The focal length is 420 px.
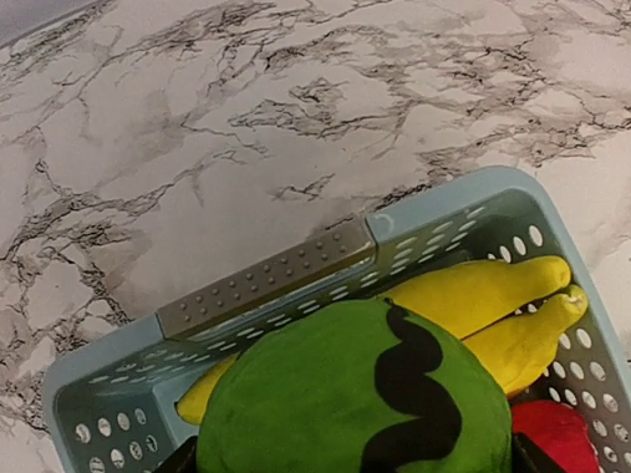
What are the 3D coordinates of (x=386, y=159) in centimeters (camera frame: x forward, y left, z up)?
(23.3, -4.0, 4.3)

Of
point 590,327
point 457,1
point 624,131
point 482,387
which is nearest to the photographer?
point 482,387

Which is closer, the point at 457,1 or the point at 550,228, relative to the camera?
the point at 550,228

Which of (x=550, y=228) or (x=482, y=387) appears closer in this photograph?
(x=482, y=387)

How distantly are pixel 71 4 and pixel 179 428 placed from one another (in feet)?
1.19

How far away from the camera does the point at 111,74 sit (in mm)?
271

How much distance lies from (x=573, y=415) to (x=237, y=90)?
256 millimetres

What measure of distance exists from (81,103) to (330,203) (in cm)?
20.1

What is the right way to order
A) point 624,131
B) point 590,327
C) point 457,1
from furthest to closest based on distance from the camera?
1. point 457,1
2. point 624,131
3. point 590,327

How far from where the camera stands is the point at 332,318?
92mm

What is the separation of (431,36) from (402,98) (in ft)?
0.19

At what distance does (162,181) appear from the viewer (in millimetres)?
243

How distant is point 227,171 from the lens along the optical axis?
241mm

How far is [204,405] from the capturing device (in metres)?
0.16

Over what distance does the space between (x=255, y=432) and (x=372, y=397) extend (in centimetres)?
2.3

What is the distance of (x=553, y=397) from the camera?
0.17 meters

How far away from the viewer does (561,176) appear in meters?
0.22

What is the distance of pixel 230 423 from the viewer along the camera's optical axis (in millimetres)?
75

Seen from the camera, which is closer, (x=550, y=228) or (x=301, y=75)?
(x=550, y=228)

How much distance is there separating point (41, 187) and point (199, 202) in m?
0.13

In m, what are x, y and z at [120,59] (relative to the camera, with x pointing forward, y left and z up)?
(0.274, 0.148, 0.131)

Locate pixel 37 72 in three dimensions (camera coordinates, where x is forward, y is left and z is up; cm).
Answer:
(28.3, 23.5, 13.6)

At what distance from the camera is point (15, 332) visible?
23.0cm
